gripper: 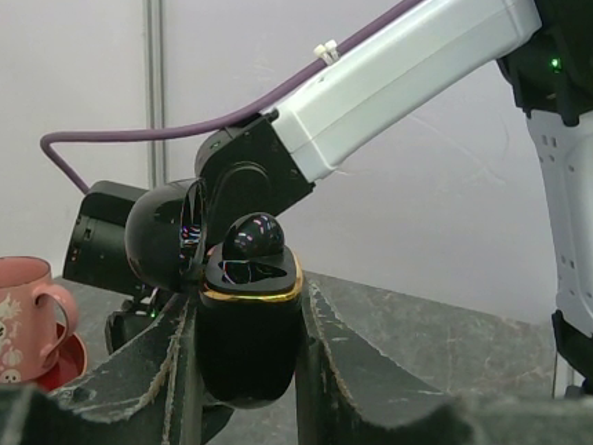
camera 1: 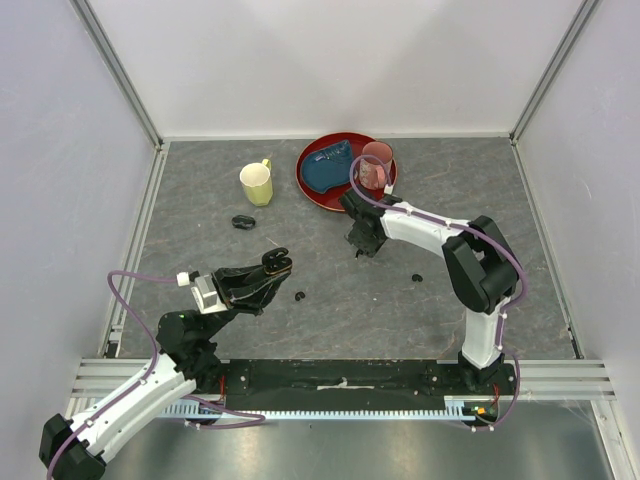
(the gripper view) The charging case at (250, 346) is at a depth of 12 cm.
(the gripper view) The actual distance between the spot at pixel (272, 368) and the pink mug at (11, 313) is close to 49 cm.
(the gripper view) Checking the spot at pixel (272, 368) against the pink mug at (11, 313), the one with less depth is the spot at pixel (272, 368).
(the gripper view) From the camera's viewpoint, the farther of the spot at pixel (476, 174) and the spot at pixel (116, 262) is the spot at pixel (476, 174).
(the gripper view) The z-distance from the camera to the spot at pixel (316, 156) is 34 cm.
